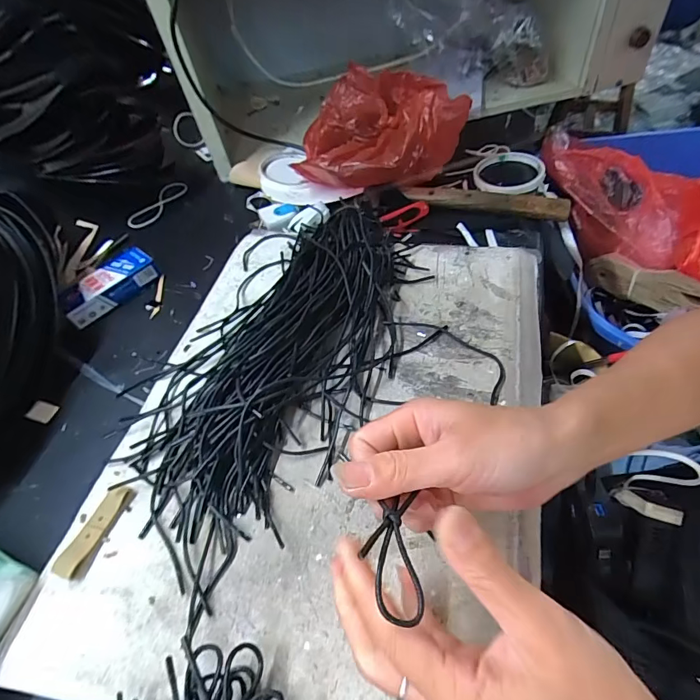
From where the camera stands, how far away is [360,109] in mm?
587

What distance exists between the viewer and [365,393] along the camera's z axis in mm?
340

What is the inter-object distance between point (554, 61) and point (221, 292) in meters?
0.59

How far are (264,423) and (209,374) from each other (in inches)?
2.76

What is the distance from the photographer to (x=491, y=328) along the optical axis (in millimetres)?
364

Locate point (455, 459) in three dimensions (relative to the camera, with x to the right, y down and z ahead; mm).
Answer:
(48, 50, 193)

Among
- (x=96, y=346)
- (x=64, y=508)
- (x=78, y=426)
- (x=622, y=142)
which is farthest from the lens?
(x=622, y=142)

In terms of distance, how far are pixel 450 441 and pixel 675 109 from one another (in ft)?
7.80

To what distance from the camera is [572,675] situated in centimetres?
15.0

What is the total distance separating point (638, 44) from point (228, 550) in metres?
0.80

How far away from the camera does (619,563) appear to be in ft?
1.01

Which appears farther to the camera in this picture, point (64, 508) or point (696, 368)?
point (64, 508)

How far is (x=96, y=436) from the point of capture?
38.5 cm

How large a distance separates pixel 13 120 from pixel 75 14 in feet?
0.80

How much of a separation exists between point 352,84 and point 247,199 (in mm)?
205

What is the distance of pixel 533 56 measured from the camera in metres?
0.66

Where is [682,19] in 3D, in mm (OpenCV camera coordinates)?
(976, -964, 1214)

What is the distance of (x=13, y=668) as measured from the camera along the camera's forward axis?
0.854ft

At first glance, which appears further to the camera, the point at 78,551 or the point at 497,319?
the point at 497,319

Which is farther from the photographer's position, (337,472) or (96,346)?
(96,346)

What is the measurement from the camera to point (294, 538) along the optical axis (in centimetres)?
28.1

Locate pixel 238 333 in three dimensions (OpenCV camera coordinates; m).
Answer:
(-0.096, -0.013, 0.384)

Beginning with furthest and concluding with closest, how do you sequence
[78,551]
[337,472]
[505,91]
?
1. [505,91]
2. [78,551]
3. [337,472]
